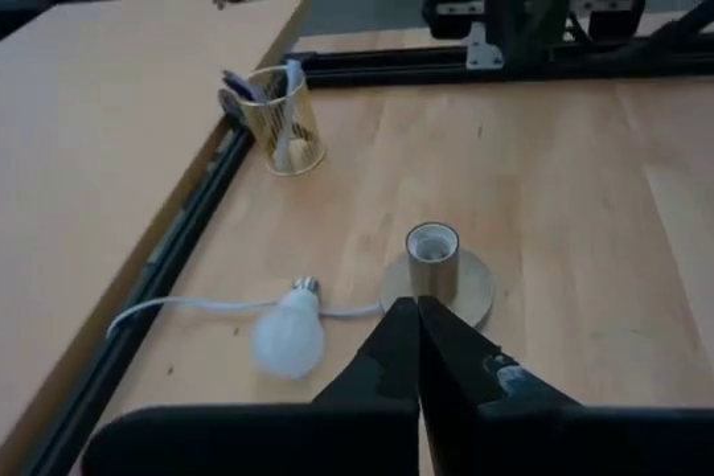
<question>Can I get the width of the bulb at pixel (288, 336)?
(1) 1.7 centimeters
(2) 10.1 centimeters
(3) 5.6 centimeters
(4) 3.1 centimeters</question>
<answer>(3)</answer>
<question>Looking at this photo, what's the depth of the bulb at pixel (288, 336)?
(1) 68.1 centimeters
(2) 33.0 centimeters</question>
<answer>(2)</answer>
